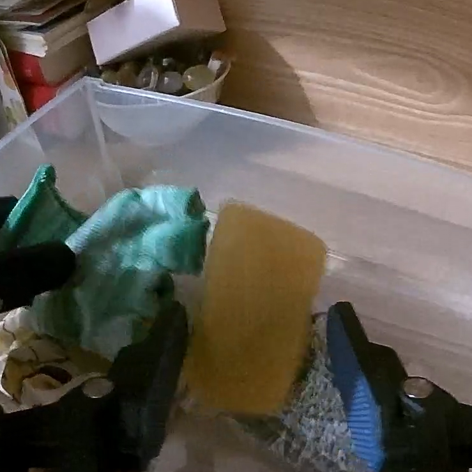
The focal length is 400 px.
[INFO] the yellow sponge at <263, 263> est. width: 4.0 cm
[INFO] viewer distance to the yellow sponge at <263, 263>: 14.3 cm
